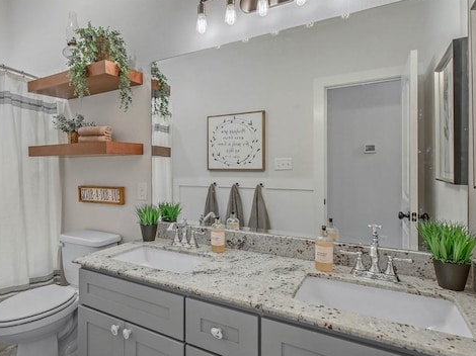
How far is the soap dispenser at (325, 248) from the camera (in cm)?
131.8
